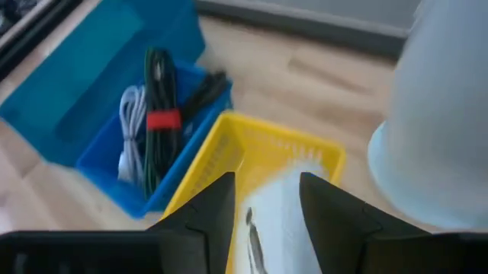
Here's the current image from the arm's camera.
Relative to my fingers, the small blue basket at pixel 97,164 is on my left.
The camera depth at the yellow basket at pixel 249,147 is 255 millimeters.
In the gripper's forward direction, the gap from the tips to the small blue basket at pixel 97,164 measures 146 millimeters.
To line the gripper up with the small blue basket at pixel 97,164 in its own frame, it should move 173 millimeters left and 64 millimeters down.
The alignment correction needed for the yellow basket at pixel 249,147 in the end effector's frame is 6 millimeters left and 41 millimeters down.
